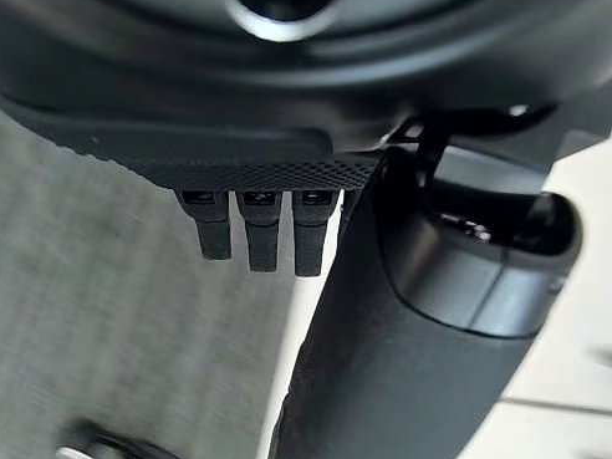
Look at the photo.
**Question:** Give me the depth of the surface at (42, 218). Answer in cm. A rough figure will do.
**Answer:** About 49 cm.

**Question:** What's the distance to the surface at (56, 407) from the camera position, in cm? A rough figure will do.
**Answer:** About 45 cm.

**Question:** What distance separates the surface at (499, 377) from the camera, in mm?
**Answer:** About 63 mm.

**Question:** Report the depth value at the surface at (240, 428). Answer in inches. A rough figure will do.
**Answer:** About 22 in.

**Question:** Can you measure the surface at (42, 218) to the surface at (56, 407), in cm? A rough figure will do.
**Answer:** About 25 cm.

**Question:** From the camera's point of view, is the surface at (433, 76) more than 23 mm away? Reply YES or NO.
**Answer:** YES.

